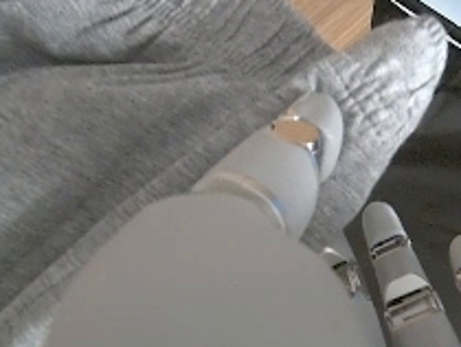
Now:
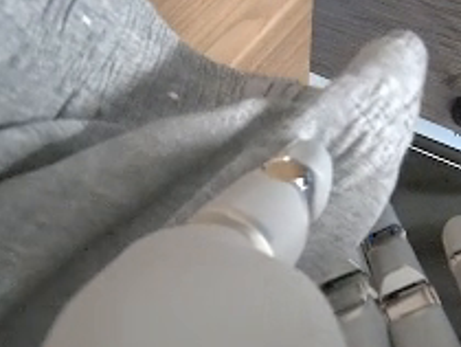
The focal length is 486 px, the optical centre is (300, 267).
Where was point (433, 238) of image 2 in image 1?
out of view
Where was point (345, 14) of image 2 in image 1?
out of view
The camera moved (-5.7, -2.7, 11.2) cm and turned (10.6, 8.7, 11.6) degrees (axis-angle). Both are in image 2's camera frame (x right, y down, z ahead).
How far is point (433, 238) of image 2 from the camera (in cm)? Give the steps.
Match in image 1: out of view, so can't triangulate
Estimated depth ≈ 62.6 cm
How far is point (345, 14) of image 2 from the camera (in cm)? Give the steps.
Match in image 1: out of view, so can't triangulate
Estimated depth ≈ 135.5 cm
